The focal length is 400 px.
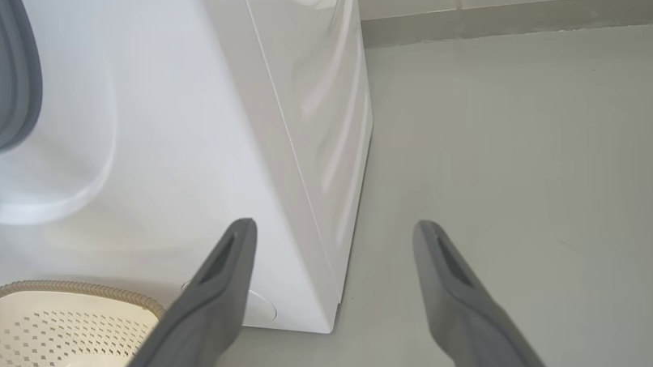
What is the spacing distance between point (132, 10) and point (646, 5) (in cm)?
108.3

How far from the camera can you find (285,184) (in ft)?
1.080

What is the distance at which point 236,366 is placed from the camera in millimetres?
489

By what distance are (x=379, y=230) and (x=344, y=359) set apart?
0.667ft

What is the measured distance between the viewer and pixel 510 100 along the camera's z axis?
78.2 cm

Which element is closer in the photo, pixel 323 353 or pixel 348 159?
pixel 323 353

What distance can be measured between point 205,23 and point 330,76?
269 millimetres

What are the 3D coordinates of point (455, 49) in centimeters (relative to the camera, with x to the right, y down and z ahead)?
(31.2, -33.0, 98.5)

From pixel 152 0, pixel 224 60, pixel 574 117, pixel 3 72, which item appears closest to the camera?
pixel 152 0

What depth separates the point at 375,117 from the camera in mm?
832

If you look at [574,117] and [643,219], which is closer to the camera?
[643,219]

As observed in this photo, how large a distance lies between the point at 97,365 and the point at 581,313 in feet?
2.026

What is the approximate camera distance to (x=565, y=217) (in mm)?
556

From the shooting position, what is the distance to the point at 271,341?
1.659 feet

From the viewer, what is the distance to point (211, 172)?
30.3 cm

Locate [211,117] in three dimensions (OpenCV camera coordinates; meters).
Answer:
(-0.078, -0.044, 0.266)

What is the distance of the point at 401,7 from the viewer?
3.421ft

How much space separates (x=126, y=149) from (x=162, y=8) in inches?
4.90

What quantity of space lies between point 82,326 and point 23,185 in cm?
20.7

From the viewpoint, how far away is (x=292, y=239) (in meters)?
0.349

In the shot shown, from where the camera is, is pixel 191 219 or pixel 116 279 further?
pixel 116 279

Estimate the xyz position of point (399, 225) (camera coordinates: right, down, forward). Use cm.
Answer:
(10.9, 6.4, 60.4)

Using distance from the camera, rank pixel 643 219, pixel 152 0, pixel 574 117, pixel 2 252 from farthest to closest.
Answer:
pixel 574 117
pixel 643 219
pixel 2 252
pixel 152 0
